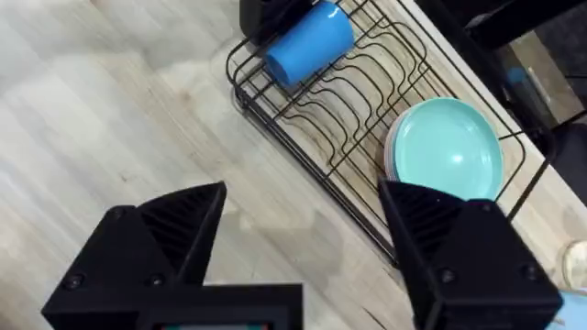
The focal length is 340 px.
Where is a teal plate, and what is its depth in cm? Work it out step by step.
Location: (444, 146)
Endpoints: (389, 129), (502, 159)
Size in the image = sqrt((502 - 389)^2 + (159 - 129)^2) = 117 px
True size ≈ 17.4 cm
Distance = focal length * true size / size in the image = 340 * 17.4 / 117 = 50.6 cm
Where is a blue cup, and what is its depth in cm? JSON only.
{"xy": [307, 41], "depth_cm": 41.5}
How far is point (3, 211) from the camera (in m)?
0.38
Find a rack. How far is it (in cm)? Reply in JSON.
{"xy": [348, 137], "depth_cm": 49.8}
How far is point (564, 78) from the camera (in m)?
1.65
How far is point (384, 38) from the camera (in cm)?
53.5
